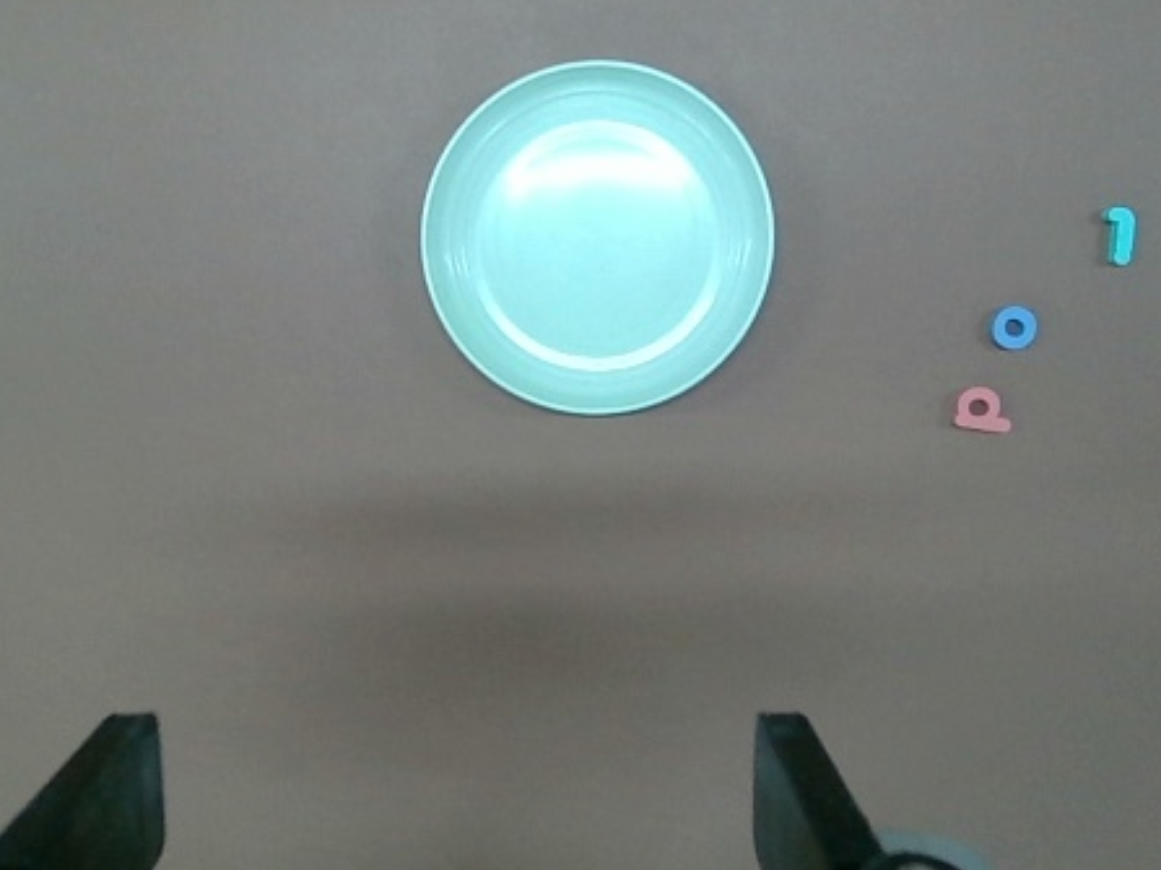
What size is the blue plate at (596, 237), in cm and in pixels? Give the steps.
Physical size ~ 19.6 cm
Edge pixels: (597, 63), (597, 414)
Size in the image = 414 - 63 = 351 px
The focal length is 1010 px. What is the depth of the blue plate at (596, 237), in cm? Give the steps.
Distance = focal length * physical size / size in the image = 1010 * 19.6 / 351 = 56.4 cm
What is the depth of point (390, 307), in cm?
59.7
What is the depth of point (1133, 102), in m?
0.57
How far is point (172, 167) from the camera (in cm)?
59.5
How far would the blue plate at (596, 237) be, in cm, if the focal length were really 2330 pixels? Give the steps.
Distance = focal length * physical size / size in the image = 2330 * 19.6 / 351 = 130.1 cm
